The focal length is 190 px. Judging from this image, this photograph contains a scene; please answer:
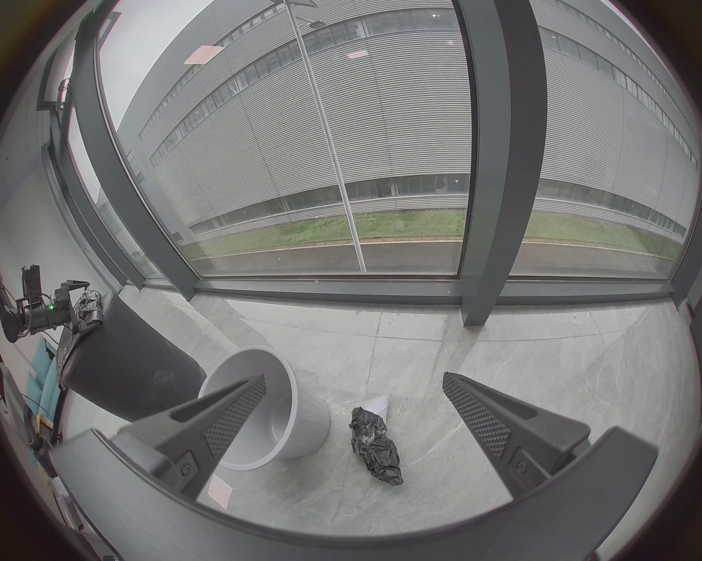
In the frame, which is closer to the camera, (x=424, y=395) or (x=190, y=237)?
(x=424, y=395)

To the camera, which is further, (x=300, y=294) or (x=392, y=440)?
(x=300, y=294)

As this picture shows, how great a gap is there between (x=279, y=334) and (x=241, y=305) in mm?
303

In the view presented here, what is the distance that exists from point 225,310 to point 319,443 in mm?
747

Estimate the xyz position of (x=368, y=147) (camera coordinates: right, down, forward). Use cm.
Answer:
(4.1, -31.6, 38.5)

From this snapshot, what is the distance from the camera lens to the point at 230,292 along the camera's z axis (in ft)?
2.846

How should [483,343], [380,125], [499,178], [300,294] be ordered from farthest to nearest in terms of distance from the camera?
[300,294], [483,343], [380,125], [499,178]

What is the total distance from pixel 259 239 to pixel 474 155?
0.719 metres

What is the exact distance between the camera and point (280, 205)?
1.800 ft

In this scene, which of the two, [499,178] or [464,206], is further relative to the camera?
[464,206]

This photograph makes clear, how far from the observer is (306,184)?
48.6cm

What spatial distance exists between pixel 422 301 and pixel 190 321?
1131mm

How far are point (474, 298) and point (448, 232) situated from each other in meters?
0.195

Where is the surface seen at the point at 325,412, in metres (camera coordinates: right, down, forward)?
(-0.061, 0.312, 0.402)

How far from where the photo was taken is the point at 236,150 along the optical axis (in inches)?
17.02

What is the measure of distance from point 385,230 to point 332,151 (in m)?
0.258

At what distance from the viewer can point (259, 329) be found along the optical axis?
68.6 cm

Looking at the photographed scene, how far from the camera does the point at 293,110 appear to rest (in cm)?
34.5

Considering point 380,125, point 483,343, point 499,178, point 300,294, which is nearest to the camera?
point 499,178

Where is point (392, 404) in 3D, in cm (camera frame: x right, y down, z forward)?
(10.3, 30.5, 41.9)

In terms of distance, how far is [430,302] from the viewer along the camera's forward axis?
0.581m

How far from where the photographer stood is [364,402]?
416mm

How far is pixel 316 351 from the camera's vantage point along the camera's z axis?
0.575 meters
